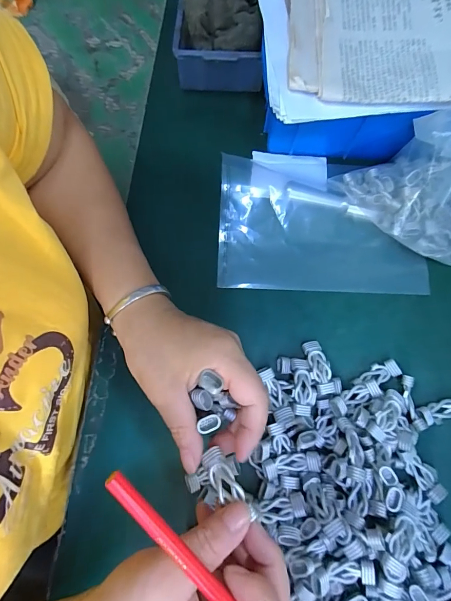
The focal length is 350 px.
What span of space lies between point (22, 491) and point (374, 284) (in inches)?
12.61

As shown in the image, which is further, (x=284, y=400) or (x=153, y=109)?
(x=153, y=109)

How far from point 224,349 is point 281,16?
0.283 m

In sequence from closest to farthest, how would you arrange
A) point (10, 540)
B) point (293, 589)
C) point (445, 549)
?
point (10, 540) < point (293, 589) < point (445, 549)

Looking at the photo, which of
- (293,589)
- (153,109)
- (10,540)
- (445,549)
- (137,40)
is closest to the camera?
(10,540)

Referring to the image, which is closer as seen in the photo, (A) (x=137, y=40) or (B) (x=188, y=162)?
(B) (x=188, y=162)

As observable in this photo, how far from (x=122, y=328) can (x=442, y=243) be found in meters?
0.286

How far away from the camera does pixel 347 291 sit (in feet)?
1.112

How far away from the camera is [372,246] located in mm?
338

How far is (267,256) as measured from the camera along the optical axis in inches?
13.44

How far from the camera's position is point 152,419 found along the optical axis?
31.4 centimetres

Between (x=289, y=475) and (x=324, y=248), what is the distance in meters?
0.201

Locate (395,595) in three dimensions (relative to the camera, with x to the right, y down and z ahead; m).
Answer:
(0.117, 0.202, 0.263)

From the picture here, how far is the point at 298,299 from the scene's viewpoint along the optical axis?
337 mm

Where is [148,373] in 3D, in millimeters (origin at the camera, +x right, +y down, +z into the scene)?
(-51, 46, 231)

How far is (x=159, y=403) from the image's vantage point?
0.750ft

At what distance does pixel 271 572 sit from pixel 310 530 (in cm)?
7.7

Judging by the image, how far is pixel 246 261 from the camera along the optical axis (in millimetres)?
341

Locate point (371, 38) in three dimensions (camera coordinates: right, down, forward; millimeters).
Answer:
(119, -216, 277)

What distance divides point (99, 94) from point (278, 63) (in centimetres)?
129.8

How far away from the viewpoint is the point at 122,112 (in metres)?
1.262

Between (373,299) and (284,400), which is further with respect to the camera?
(373,299)

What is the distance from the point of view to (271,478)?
289mm
